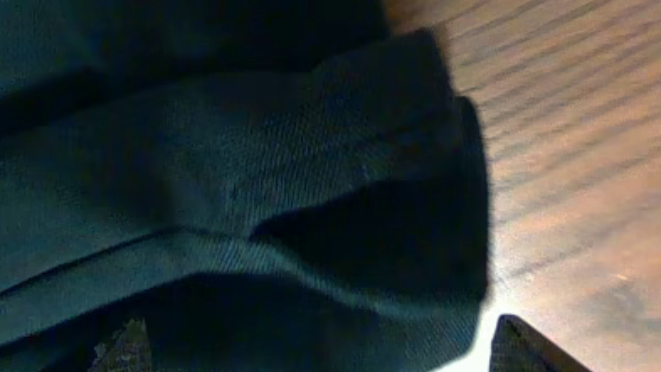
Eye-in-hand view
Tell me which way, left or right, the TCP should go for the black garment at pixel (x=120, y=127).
Left

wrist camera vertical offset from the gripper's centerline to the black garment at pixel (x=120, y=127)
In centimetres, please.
3.2 cm up

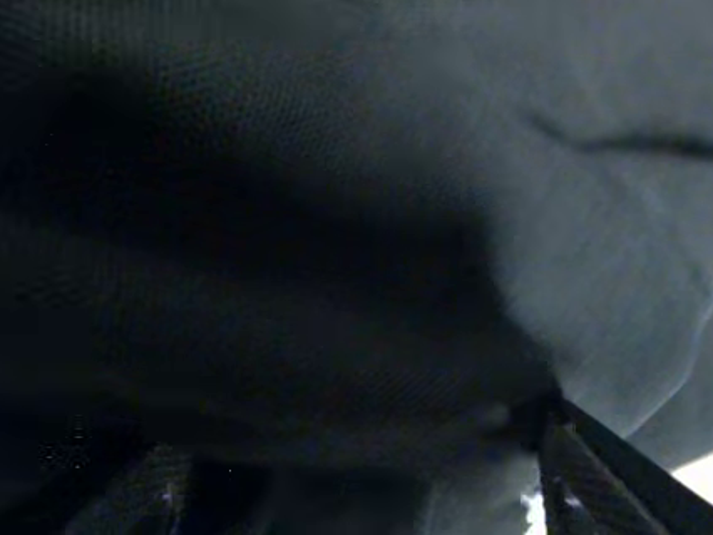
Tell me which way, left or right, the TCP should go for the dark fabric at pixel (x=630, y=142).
Right

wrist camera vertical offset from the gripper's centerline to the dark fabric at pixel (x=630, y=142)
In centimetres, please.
2.7 cm up

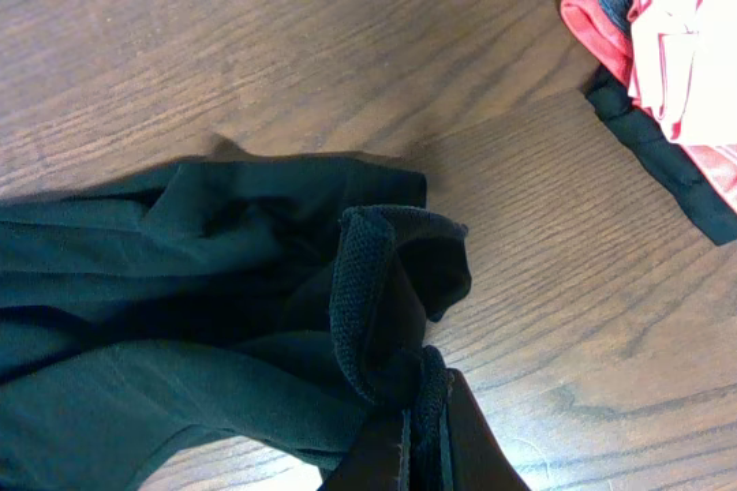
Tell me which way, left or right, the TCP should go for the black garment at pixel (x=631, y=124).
Right

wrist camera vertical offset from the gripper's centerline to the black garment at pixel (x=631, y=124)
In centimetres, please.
2.6 cm up

